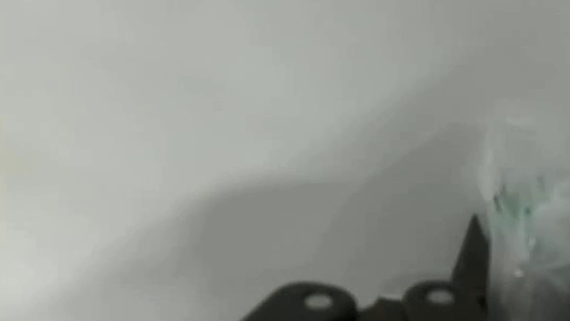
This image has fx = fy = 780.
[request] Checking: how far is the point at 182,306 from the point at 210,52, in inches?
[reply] roughly 2.4in
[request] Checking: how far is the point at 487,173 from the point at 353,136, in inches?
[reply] roughly 1.1in
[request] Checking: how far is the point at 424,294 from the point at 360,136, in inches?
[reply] roughly 1.9in
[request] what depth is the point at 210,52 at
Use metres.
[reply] About 0.171m.
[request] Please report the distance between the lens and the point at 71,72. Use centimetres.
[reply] 18.4cm.
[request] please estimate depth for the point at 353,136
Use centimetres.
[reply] About 16.5cm.
